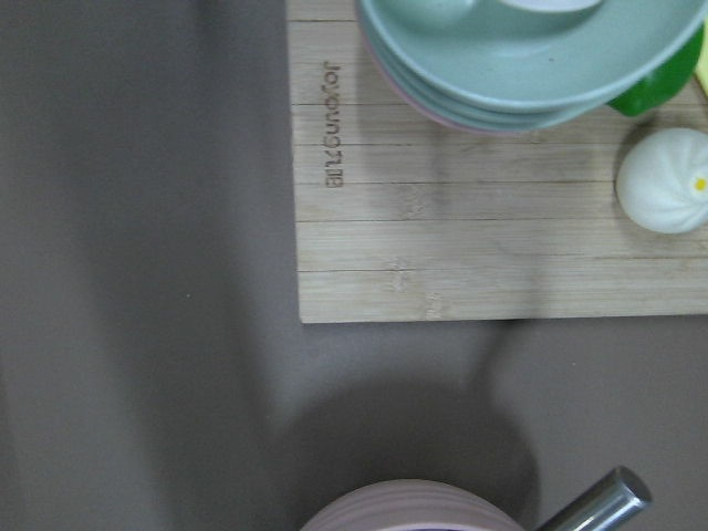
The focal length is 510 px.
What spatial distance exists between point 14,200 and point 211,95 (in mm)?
137

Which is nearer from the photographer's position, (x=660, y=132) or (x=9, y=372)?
(x=660, y=132)

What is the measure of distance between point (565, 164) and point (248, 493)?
0.990 feet

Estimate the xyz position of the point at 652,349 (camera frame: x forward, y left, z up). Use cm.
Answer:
(34.4, -20.0, -5.7)

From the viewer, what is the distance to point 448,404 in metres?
0.347

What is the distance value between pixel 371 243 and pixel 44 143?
0.666ft

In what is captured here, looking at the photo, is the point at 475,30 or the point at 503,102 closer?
the point at 503,102

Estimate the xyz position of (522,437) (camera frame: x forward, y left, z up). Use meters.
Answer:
(0.354, -0.116, -0.120)

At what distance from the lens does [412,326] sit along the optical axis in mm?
335

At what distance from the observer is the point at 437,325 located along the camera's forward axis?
1.101 feet

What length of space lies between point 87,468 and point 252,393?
0.412ft

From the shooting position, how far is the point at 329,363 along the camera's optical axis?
33.7cm

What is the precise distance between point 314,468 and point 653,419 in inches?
9.34

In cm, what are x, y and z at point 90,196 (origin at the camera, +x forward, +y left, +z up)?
(31.0, 16.1, 4.1)

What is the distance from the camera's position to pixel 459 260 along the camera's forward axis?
31.7cm

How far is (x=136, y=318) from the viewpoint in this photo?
326 millimetres

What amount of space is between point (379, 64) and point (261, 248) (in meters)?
0.138

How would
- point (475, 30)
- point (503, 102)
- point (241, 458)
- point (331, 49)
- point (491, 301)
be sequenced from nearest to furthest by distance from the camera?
point (503, 102) < point (475, 30) < point (331, 49) < point (491, 301) < point (241, 458)

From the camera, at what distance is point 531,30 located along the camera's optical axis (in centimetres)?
24.0

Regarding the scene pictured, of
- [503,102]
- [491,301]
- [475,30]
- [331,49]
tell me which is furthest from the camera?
[491,301]

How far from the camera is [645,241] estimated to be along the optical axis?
0.322 metres

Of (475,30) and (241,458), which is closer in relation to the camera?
(475,30)

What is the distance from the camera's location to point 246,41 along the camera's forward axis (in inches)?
11.60
